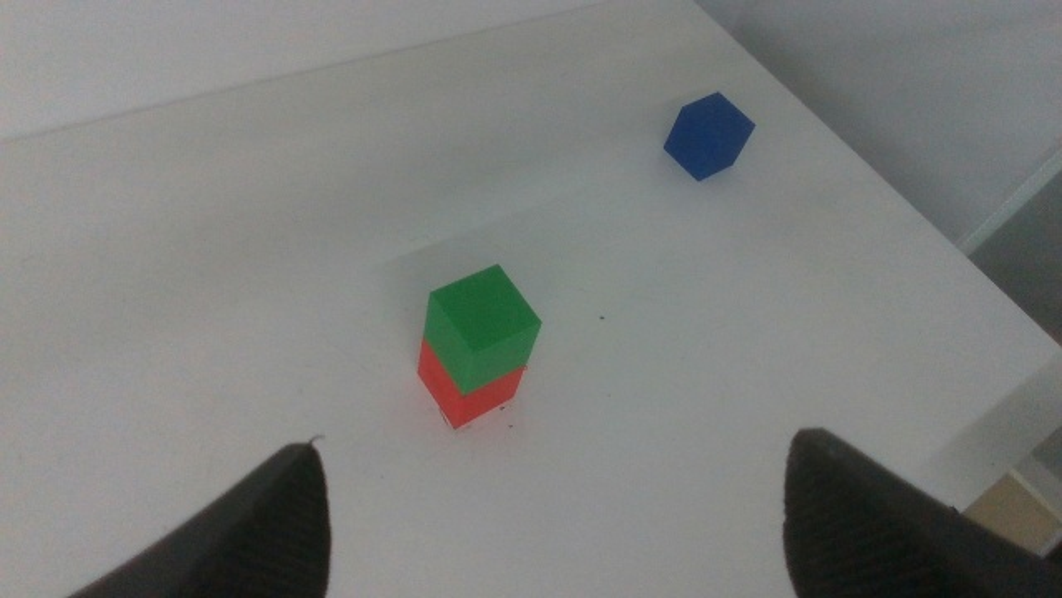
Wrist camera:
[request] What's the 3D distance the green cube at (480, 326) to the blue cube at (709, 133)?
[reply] Around 33.8 cm
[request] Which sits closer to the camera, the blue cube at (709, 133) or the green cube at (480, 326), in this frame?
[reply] The green cube
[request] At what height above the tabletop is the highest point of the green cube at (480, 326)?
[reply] Around 10.8 cm
